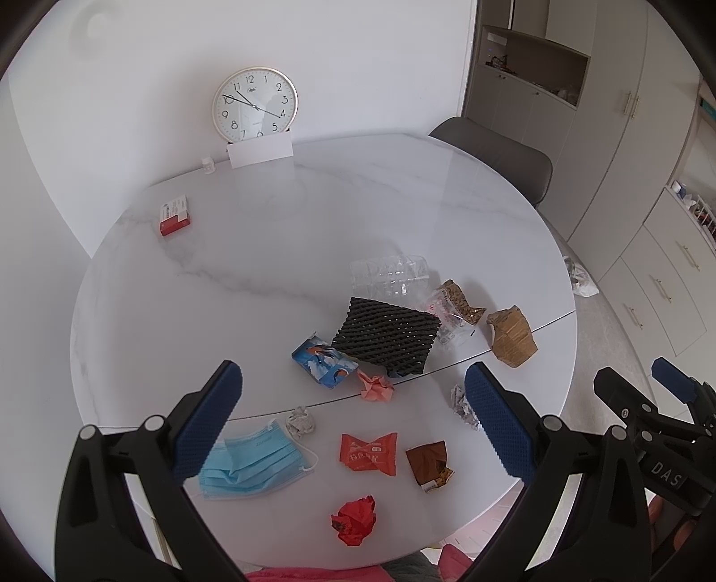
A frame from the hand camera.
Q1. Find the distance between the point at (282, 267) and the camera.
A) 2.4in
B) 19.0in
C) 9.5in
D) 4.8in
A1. B

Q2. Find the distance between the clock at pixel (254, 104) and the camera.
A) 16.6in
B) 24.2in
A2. B

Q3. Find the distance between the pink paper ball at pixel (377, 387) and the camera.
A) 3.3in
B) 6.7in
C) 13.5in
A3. C

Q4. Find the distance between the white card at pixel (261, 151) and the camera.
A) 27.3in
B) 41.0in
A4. A

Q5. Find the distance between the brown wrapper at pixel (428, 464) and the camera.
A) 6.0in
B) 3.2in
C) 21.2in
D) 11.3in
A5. D

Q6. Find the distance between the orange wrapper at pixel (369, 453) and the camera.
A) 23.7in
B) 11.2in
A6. B

